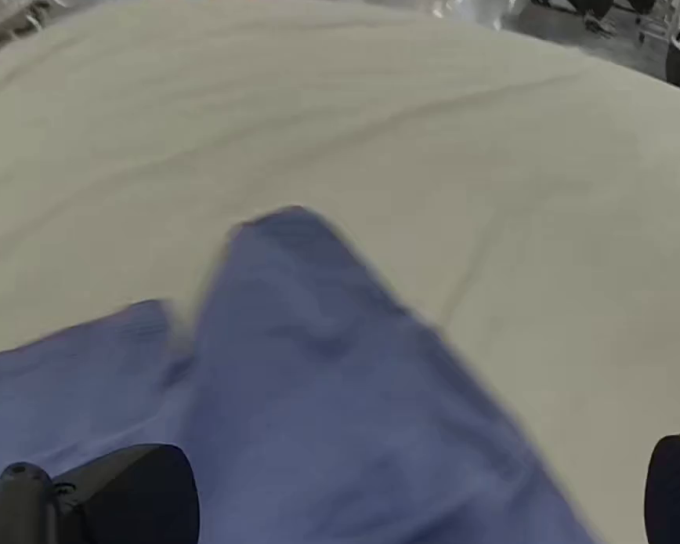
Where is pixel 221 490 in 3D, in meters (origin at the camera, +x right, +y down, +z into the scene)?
(-0.051, 0.089, 0.167)

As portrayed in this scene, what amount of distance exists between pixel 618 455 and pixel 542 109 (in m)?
0.375

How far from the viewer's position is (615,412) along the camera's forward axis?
0.610 feet

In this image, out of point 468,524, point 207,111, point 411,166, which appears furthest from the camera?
point 207,111

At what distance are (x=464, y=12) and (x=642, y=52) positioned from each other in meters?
1.244

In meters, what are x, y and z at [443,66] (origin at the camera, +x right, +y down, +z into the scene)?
(0.121, -0.253, 0.498)

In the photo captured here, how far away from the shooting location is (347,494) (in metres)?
0.167

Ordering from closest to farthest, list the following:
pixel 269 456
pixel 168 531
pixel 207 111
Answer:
pixel 168 531, pixel 269 456, pixel 207 111

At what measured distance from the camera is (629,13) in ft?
10.178

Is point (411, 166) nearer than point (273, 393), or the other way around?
point (273, 393)

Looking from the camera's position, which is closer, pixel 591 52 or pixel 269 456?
pixel 269 456

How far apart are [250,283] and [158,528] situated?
0.561 ft

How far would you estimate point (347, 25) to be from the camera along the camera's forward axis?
2.031 feet

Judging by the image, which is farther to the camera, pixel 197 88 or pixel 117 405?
pixel 197 88

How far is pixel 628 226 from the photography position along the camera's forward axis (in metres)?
0.285

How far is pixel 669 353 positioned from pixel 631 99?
1.431 ft

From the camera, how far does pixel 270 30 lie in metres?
0.588

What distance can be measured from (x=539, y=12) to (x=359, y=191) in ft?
11.110

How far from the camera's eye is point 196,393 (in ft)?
0.650

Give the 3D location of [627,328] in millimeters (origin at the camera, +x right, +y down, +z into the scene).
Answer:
(165, 36, 221)

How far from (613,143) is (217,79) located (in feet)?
1.411

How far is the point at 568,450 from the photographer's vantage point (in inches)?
6.89

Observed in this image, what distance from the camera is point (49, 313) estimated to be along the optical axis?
0.230 metres
